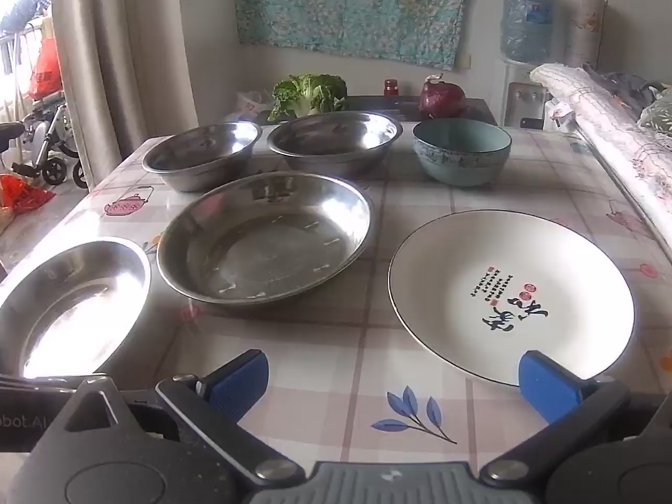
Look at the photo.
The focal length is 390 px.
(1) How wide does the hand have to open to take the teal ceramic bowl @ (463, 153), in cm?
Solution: 11.3
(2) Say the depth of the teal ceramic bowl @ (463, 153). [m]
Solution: 0.428
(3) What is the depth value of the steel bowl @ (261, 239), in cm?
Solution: 39.1
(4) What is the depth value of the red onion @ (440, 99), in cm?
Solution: 75.4
